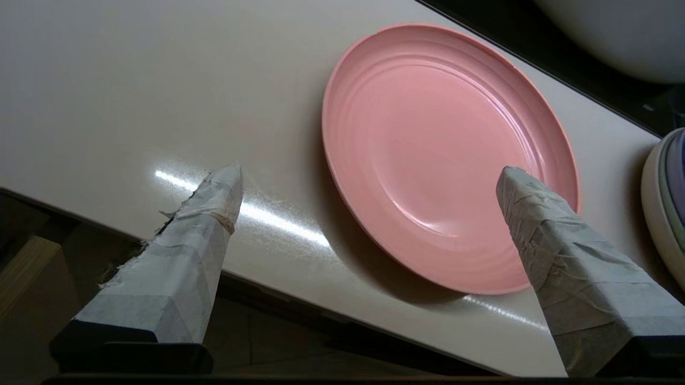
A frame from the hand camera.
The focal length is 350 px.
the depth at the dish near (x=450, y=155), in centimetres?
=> That's 25.9 centimetres.
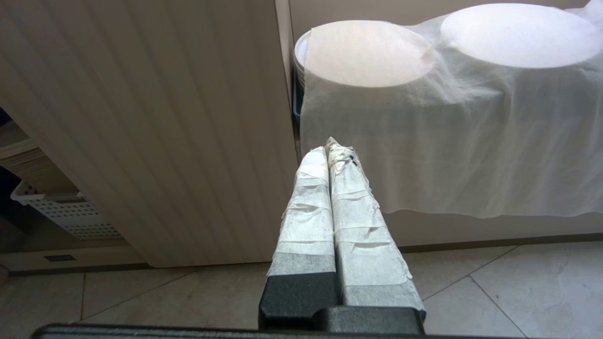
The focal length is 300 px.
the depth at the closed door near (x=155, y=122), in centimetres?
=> That's 43.7 centimetres.
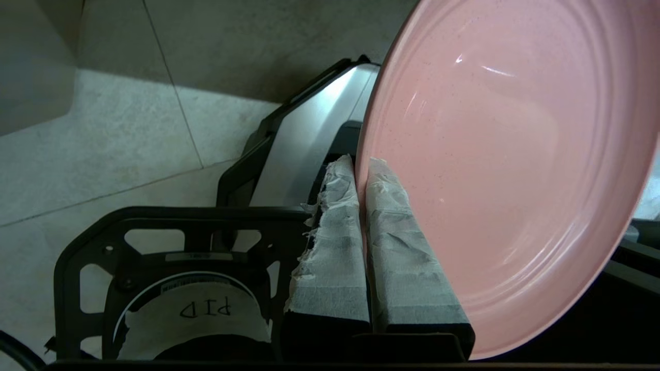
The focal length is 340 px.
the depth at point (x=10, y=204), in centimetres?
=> That's 59.4 centimetres.
